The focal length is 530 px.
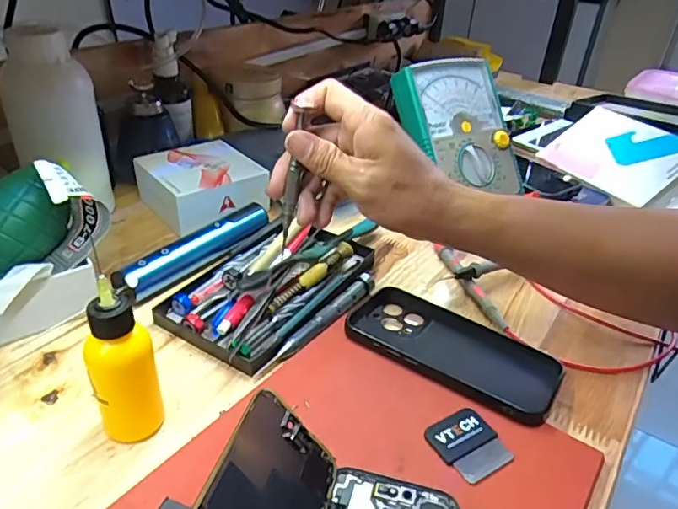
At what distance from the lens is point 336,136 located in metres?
0.370

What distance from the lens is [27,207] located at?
382 millimetres

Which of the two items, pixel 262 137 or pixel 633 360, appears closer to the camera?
pixel 633 360

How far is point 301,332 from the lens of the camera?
387 millimetres

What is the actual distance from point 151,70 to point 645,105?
643 mm

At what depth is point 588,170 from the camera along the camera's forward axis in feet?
2.026

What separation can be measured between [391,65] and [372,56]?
0.063 meters

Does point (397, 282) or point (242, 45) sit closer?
point (397, 282)

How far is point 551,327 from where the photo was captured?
1.396ft

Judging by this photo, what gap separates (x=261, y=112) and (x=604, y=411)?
50.7cm

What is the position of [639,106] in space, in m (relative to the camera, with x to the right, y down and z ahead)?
(0.415, -0.204, 0.727)

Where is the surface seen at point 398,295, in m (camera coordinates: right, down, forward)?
(0.048, 0.033, 0.428)

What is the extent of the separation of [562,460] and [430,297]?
0.172 metres

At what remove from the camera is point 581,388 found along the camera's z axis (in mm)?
369

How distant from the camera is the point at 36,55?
432 mm

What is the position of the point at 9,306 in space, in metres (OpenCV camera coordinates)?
(-0.222, 0.035, 0.355)

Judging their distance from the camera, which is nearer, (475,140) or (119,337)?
(119,337)

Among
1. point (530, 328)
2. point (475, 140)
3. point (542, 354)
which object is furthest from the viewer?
point (475, 140)

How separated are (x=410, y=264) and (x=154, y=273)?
0.732 ft

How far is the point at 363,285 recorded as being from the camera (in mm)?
432

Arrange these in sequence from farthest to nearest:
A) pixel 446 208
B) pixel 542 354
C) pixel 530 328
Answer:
pixel 530 328
pixel 542 354
pixel 446 208

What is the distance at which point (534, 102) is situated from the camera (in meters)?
0.881

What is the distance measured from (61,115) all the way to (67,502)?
1.081 ft
